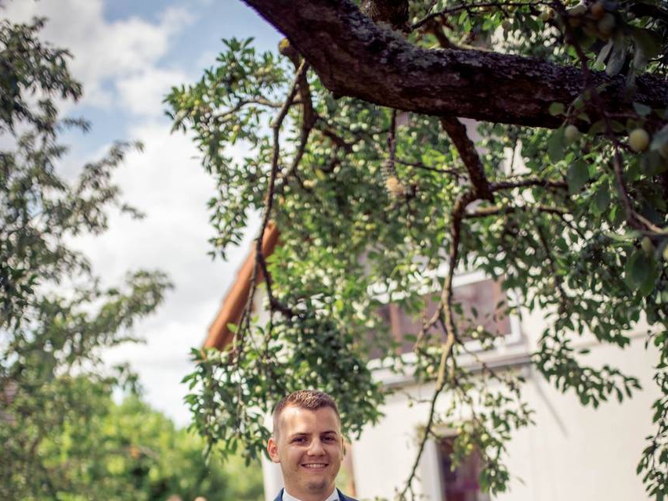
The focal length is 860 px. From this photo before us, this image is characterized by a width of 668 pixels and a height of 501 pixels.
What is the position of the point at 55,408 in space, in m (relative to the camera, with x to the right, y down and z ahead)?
(-3.29, 1.86, 10.26)

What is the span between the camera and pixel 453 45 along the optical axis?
216 inches

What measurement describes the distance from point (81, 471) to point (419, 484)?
4390mm

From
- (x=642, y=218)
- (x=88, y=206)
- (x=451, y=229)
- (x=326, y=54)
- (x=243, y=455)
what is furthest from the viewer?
(x=88, y=206)

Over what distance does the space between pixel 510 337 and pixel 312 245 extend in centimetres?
421

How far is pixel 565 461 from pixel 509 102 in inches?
300

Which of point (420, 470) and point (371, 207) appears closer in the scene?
point (371, 207)

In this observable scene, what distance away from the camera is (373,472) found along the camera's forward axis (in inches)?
458

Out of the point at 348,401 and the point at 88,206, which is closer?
the point at 348,401

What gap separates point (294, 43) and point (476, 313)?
403 centimetres

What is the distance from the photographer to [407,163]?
5.26 metres

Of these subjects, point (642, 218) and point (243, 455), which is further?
point (243, 455)

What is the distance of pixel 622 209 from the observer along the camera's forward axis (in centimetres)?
324

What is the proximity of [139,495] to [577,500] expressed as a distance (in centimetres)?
1461

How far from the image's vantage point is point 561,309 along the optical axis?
553 centimetres

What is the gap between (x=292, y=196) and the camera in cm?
638

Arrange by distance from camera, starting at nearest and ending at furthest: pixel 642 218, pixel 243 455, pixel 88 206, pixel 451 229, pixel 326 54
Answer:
pixel 642 218 < pixel 326 54 < pixel 243 455 < pixel 451 229 < pixel 88 206

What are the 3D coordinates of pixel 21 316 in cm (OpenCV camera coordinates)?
(-161, 34, 449)

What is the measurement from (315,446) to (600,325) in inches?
126

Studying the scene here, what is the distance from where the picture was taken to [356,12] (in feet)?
8.80

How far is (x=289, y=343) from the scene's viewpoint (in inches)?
221

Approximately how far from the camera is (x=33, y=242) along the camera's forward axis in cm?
674

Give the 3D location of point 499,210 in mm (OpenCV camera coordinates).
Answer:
(1121, -274, 5850)
